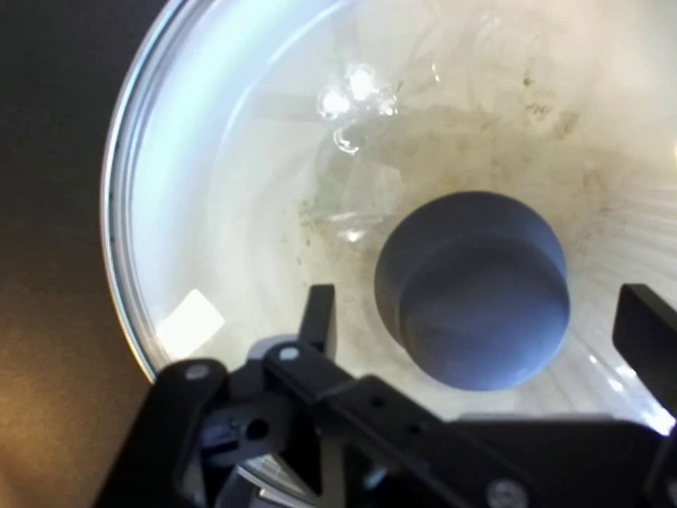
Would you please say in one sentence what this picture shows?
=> The picture shows a clear, round lid with a dark grey knob, seen from above with black gripper fingers nearby.
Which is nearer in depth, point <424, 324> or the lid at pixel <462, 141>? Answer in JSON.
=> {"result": "point <424, 324>"}
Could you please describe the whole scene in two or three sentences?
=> A clear, shiny round lid with a dark, rounded knob rests above a dark surface, and bright reflections show on it. Some brownish marks can be seen on or through the clear part. The black parts of a gripper reach in from the bottom of the view, with a finger on either side of the knob.
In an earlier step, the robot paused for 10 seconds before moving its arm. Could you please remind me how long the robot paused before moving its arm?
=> 10 seconds
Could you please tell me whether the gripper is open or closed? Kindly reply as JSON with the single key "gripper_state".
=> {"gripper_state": "open"}
